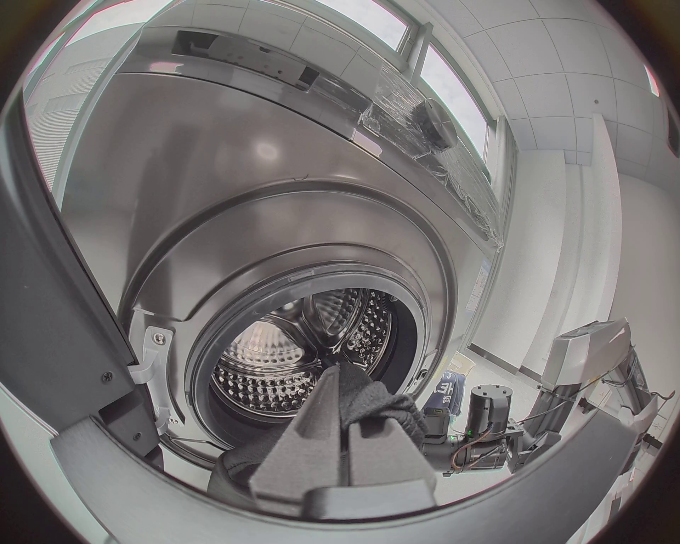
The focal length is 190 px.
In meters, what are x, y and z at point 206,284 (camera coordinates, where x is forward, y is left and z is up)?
(0.120, 0.102, -0.010)

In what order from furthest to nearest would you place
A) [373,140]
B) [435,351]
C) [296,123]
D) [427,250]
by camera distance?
[435,351] > [427,250] > [373,140] > [296,123]

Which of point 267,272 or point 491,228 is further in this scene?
point 491,228

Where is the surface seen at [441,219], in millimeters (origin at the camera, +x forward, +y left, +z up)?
(208, -124, 65)

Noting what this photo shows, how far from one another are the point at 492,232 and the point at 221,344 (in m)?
0.412

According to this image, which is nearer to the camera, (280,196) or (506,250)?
(280,196)

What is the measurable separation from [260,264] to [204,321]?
0.067 m

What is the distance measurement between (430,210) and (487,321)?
2.339 meters

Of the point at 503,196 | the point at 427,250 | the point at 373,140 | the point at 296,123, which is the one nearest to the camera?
the point at 296,123

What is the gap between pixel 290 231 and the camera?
139 millimetres

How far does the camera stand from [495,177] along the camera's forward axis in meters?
1.476

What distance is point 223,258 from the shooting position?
122mm

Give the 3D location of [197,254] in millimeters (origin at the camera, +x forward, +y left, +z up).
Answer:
(111, 104, 12)

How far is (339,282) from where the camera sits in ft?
0.549

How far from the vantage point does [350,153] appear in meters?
0.136

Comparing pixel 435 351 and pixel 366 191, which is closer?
pixel 366 191

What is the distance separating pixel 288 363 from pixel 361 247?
1.517ft

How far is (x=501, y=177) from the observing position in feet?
4.679

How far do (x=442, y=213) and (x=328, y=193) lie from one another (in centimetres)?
15.0

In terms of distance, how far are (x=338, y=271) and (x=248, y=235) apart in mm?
82

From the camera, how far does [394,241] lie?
0.190 meters

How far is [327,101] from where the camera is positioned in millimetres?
112

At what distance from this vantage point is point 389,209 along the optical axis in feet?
0.566
